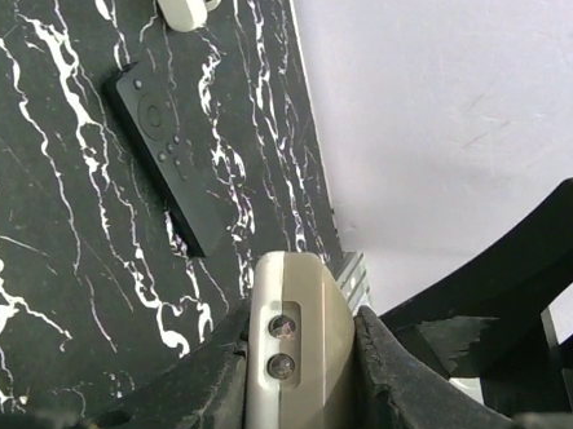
What's the spatial distance between the point at [545, 224] and the point at [528, 160]? (Unit: cm) Use a full sentence. The point at [528, 160] lies at a distance from the point at [545, 224] of about 59.0 cm.
The point at [140, 252] and the point at [528, 160]: which one is nearer to the camera? Use a full sentence. In the comparison between the point at [140, 252] and the point at [528, 160], the closer to the camera is the point at [140, 252].
Tell me which of the point at [370, 43] and the point at [565, 370] sits nearer to the lens. Use a full sentence. When the point at [370, 43] and the point at [565, 370] are compared by distance to the camera, the closer is the point at [565, 370].
I need to know: is the point at [274, 341] over 5 cm from the camera? yes
